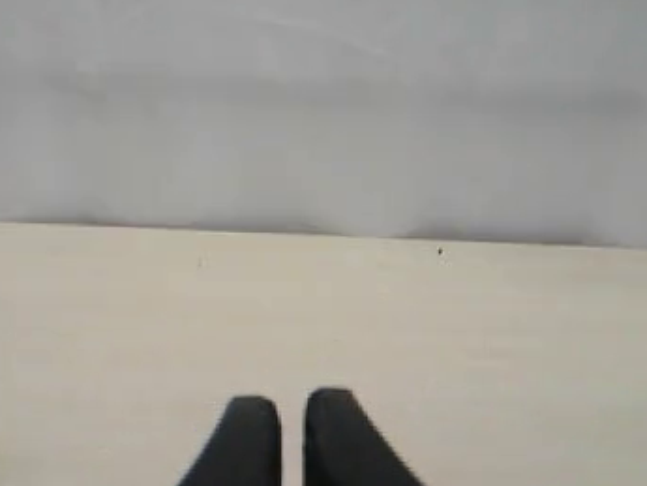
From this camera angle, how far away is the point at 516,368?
574 mm

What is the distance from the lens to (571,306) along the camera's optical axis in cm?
65.8

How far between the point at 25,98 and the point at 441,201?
33.2 centimetres

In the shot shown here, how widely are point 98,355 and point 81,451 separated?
9.2 cm

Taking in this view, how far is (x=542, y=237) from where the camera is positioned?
762mm

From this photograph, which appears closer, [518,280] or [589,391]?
[589,391]

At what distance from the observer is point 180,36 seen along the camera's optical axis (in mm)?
671

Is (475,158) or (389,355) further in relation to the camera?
(475,158)

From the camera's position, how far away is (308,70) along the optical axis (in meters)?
0.69

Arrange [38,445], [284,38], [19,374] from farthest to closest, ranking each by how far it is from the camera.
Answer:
1. [284,38]
2. [19,374]
3. [38,445]

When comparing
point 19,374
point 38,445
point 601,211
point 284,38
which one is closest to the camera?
point 38,445

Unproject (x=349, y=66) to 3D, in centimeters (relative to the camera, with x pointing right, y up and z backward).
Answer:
(1.9, 13.1, -69.0)

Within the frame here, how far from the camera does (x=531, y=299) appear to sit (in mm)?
665

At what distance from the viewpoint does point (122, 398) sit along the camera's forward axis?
0.51m

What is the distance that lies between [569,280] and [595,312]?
0.163 feet

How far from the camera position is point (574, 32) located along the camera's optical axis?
69.0 cm

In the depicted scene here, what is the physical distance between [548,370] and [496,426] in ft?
0.26

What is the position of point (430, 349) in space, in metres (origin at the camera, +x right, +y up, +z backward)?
(0.067, -0.067, -0.586)

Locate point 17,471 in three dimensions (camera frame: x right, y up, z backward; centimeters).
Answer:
(-14.9, -11.1, -44.1)

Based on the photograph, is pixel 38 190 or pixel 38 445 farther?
pixel 38 190

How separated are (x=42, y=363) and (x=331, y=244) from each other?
26.5 cm

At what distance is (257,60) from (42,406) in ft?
1.02

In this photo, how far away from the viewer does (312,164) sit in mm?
721
